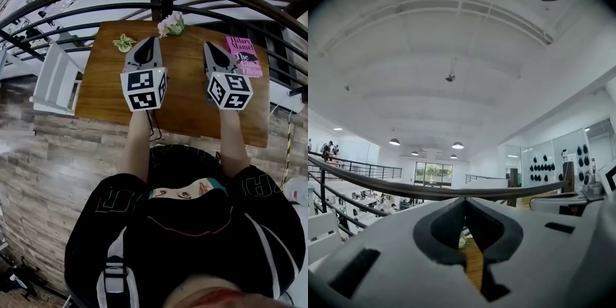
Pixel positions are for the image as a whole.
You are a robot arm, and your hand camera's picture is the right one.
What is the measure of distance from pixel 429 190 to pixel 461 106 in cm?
342.4

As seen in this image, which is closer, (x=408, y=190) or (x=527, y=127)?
(x=408, y=190)

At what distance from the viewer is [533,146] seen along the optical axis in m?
3.331

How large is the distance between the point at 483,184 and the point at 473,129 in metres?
3.177

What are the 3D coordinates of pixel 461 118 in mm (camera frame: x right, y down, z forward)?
(-43, -1586, 3899)

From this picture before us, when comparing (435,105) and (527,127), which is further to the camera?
(435,105)

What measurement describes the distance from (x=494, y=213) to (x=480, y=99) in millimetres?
3532

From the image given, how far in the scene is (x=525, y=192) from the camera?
23.46 inches

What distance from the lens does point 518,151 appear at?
358.7cm

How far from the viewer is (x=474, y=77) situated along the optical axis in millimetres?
2108

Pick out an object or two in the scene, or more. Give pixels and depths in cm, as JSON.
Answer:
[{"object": "dark railing", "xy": [392, 187], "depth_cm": 45.6}]

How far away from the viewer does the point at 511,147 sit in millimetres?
3621

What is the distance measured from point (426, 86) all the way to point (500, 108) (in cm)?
255.9

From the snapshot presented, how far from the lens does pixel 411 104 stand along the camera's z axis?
2.984 m

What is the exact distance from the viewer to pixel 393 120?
3563 millimetres

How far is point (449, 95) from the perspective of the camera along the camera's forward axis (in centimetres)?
278.1

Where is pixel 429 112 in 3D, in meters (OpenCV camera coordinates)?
(-1.377, -1.751, 3.469)

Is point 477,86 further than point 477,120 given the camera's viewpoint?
No
